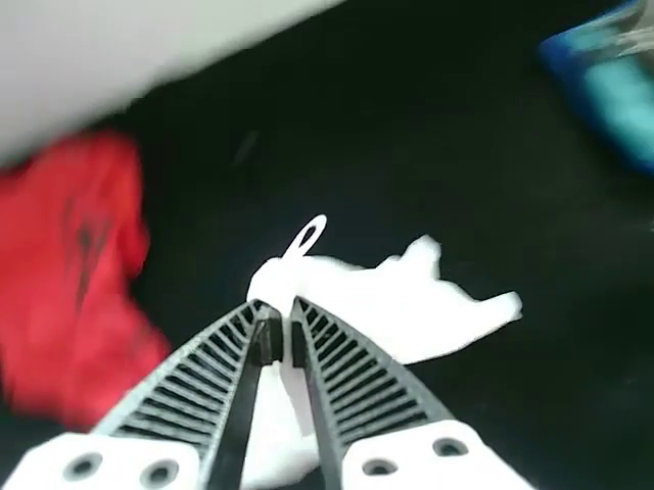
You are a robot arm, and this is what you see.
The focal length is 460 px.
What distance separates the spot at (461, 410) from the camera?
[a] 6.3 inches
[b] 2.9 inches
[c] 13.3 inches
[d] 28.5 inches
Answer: [c]
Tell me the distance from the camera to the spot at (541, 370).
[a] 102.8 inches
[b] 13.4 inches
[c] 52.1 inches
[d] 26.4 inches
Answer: [b]
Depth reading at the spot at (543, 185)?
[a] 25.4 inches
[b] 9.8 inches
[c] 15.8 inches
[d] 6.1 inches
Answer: [c]
